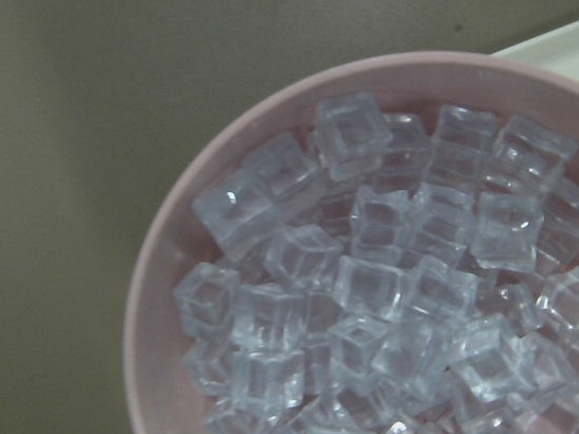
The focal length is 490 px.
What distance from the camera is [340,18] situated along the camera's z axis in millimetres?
252

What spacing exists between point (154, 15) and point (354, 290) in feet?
0.610

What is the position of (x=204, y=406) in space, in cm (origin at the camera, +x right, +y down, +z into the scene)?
(-3.5, 7.8, 20.1)

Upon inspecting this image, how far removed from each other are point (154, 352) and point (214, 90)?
14.5 cm

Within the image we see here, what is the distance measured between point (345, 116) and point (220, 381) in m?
0.115

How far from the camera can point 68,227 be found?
0.280m

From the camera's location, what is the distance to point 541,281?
0.651ft

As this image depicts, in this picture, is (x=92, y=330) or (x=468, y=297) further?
(x=92, y=330)

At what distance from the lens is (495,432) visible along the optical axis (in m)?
0.189

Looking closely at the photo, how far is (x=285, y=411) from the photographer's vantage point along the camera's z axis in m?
0.198

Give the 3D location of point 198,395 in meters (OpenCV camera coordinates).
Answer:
(-0.037, 0.073, 0.201)

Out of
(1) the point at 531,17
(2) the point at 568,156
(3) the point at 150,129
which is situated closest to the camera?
(2) the point at 568,156

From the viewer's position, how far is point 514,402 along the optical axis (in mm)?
188

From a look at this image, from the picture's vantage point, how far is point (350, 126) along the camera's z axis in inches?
6.63

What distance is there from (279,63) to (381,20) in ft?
0.183

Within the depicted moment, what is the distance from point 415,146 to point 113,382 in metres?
0.212

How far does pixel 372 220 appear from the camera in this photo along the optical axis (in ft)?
0.644

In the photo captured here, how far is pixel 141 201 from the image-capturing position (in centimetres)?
27.3

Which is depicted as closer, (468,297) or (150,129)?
(468,297)

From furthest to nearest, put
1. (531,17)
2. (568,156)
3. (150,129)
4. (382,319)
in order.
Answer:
(150,129) → (531,17) → (382,319) → (568,156)

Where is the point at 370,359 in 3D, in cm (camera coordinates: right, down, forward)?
(3.2, 5.5, 19.0)

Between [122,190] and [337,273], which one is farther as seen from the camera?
[122,190]

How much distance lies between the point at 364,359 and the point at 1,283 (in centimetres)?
22.2
